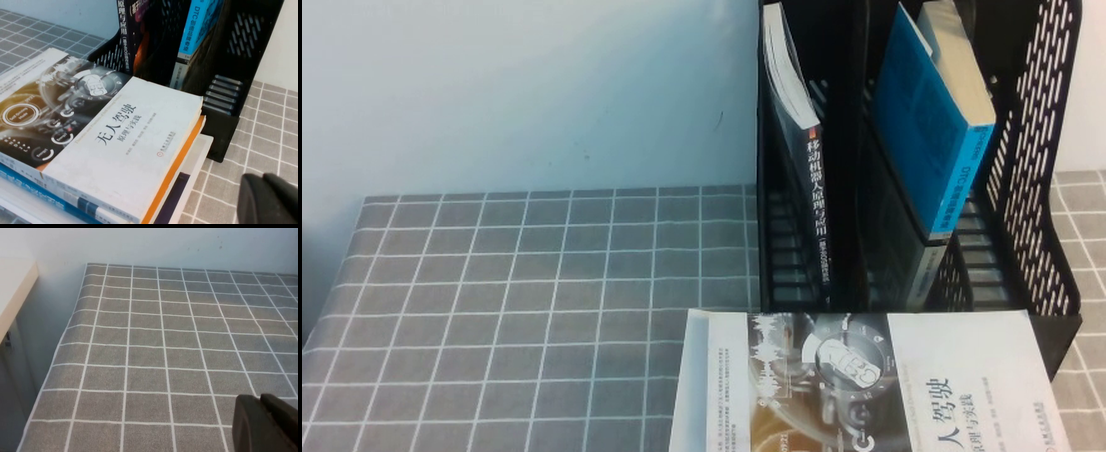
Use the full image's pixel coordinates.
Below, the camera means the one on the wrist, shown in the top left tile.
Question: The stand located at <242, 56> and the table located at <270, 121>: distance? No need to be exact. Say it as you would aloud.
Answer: fifteen centimetres

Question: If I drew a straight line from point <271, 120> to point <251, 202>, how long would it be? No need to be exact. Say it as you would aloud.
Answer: forty-seven centimetres

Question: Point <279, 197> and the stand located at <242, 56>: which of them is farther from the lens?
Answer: the stand located at <242, 56>

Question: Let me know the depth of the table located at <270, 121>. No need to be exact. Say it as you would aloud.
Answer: fifty-three centimetres

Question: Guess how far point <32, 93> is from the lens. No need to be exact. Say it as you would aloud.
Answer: thirty-six centimetres

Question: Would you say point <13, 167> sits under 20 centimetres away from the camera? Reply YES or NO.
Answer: NO

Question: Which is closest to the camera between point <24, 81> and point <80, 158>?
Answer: point <80, 158>

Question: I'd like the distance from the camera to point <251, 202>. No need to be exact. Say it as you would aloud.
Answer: ten centimetres

